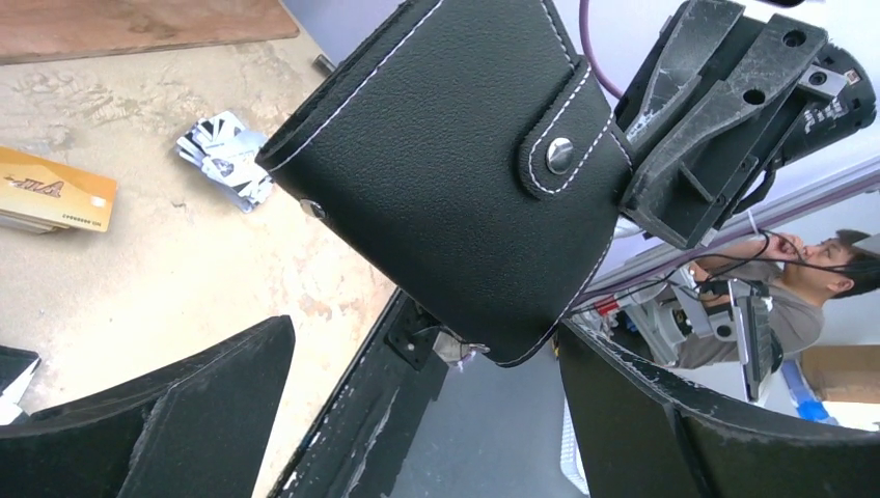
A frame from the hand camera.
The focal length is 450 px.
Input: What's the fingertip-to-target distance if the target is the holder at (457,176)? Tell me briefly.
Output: That's about 6.6cm.
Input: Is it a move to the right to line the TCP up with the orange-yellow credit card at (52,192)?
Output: no
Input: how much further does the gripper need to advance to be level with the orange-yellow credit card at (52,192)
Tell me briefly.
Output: Approx. 19.1cm.
